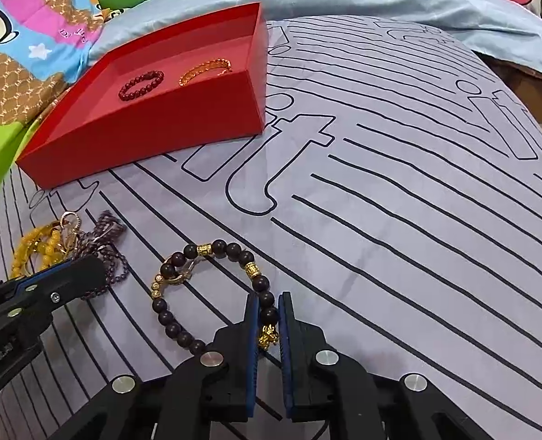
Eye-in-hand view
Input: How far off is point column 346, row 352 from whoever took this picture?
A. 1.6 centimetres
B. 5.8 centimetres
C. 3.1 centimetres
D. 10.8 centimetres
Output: D
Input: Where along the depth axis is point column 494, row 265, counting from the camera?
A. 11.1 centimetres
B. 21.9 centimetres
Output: A
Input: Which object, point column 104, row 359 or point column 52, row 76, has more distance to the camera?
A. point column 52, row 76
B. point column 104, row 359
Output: A
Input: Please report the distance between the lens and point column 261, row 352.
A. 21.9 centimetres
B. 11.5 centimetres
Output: B
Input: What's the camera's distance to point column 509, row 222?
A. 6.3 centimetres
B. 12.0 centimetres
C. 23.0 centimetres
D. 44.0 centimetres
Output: B
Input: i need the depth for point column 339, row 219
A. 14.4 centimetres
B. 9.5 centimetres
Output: A
